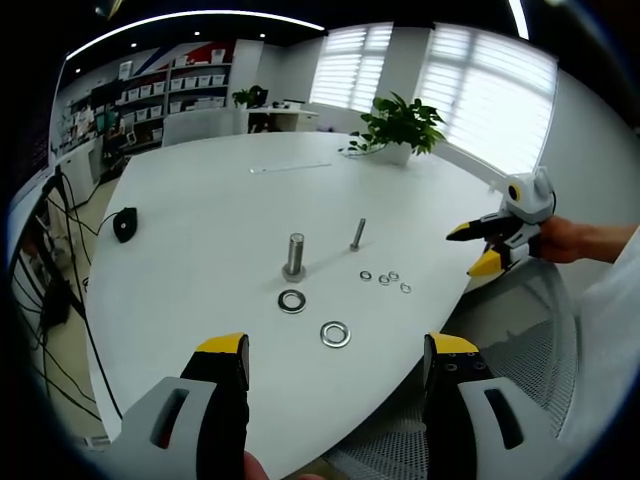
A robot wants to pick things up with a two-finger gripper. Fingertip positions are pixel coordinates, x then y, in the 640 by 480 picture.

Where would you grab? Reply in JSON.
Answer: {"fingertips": [[277, 253], [312, 258]]}

